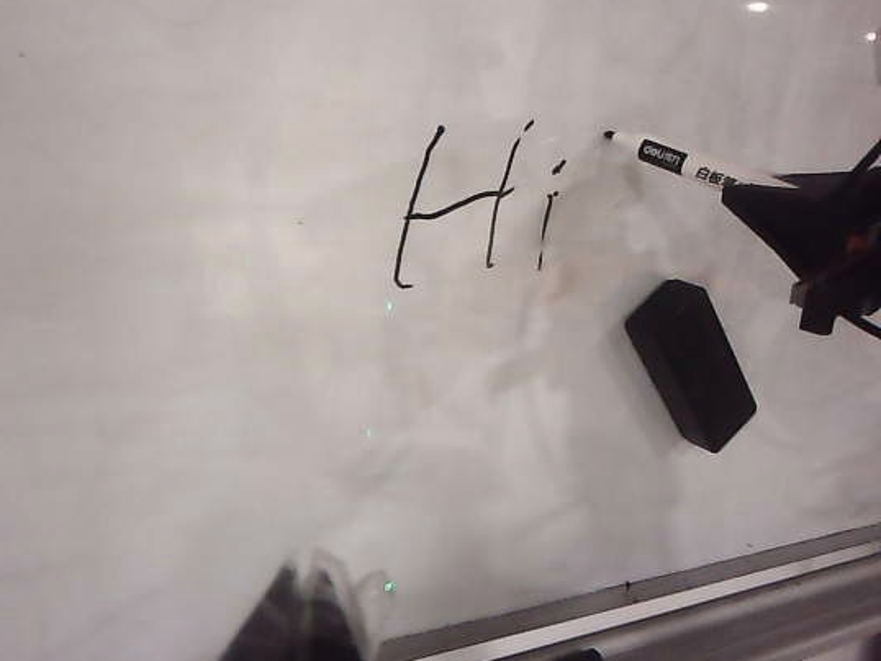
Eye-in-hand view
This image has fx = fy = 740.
Input: Tell me the sideways distance I'd have to cover to line up with the whiteboard near (x=140, y=373).
Output: 4.1 inches left
Input: Is the marker near (x=657, y=152) leftwards compared to the claw? Answer yes or no.
Output: No
Input: How far ahead, along the approach direction, is the whiteboard near (x=140, y=373) from the gripper fingers?
Output: 8.9 inches
Input: How far is the marker near (x=657, y=152) in front of your fingers, counting only the direction they point?
Output: 12.9 inches
